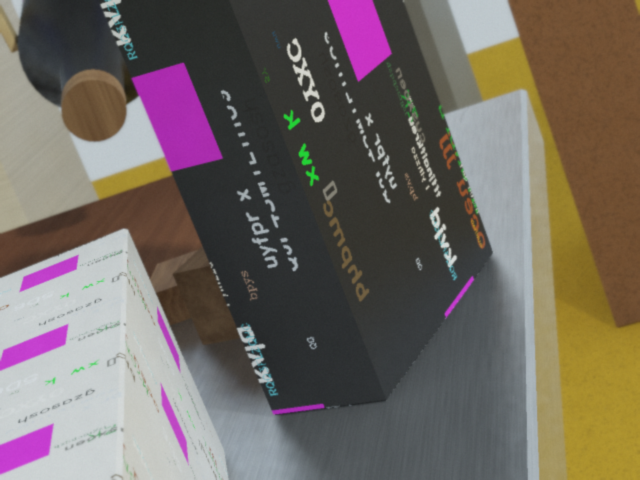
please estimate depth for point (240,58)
It's 35.4 centimetres away.
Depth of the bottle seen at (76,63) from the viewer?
It's 67.5 centimetres away.
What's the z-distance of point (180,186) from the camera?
Somewhere near 37.8 centimetres.
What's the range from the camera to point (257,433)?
Looks like 39.3 centimetres.
